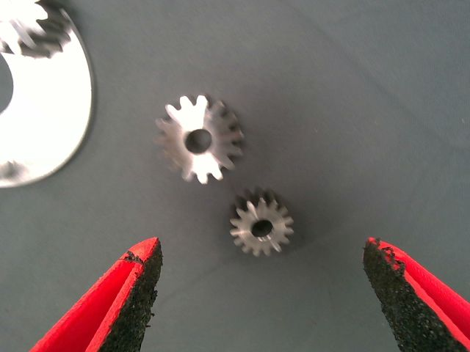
Guess how far the larger gear located at x=198, y=140 is from the lens. (Unit: cm) Round it. Don't use digits. seventeen centimetres
Grasp planning: width of the smaller gear located at x=261, y=226, in cm? Round it. Don't use digits. four centimetres
Now find how far the larger gear located at x=198, y=140 is from the smaller gear located at x=261, y=226. (Unit: cm) Round it. Don't use digits. seven centimetres
